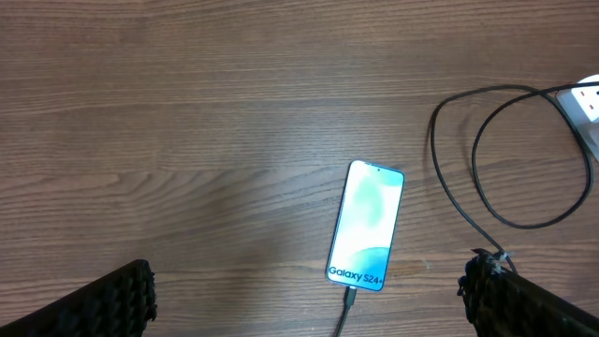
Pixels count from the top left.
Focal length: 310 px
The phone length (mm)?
158 millimetres

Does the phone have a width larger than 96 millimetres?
no

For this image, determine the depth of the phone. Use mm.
389 millimetres

